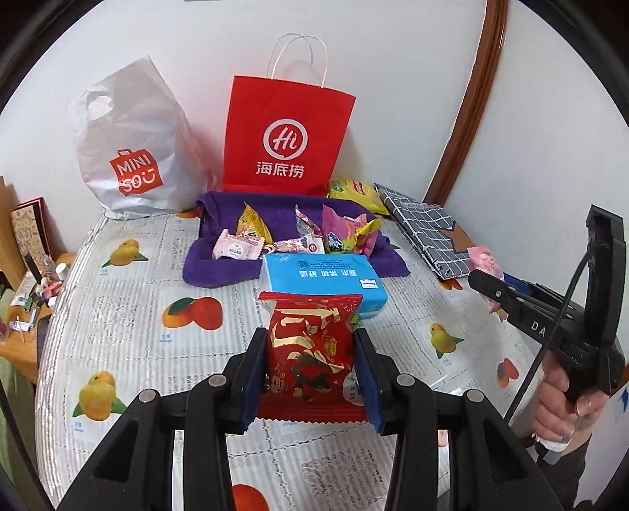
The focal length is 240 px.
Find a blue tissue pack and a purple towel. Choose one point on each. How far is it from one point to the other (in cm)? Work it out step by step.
Blue tissue pack: pixel (298, 274), depth ≈ 29.3 cm
Purple towel: pixel (221, 208), depth ≈ 44.8 cm
Offset across the image ≈ 20.8 cm
Depth offset = 44.8 - 29.3 = 15.5 cm
Distance = √(offset across the image² + depth offset²) = √(20.8² + 15.5²) = 25.9 cm
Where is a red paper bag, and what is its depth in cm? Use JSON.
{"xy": [285, 133], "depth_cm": 39.7}
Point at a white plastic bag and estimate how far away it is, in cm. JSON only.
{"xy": [140, 160], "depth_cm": 30.2}
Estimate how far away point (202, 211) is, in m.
0.38
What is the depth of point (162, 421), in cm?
5.7
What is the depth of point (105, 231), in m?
0.34
